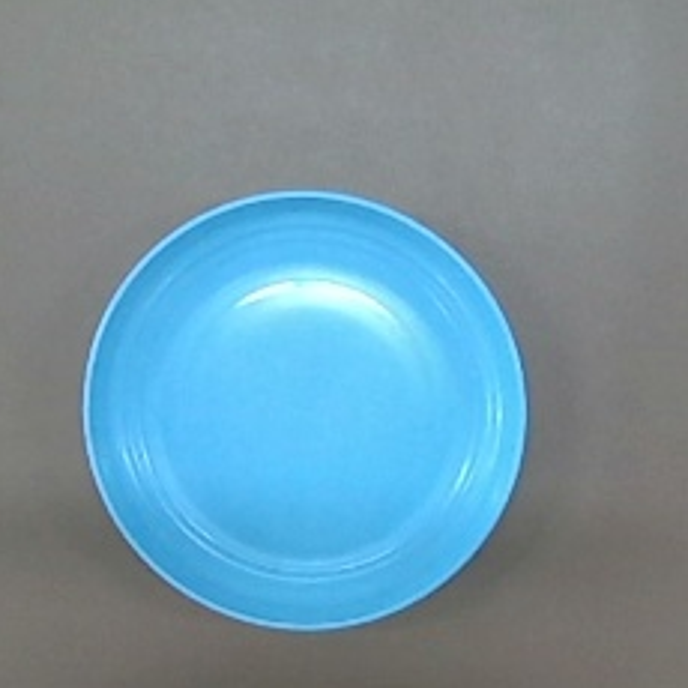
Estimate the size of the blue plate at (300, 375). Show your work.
True size ≈ 19.6 cm
Edge pixels: (85, 411), (524, 411)
Size in pixels = 524 - 85 = 439 px
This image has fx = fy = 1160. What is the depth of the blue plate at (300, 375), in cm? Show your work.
Distance = focal length · true size / size in pixels = 1160 · 19.6 / 439 = 51.8 cm
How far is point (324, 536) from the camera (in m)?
0.544
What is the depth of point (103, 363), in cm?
51.4
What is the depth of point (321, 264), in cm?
52.0
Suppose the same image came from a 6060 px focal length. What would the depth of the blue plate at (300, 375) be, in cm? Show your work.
Distance = focal length · true size / size in pixels = 6060 · 19.6 / 439 = 270.6 cm
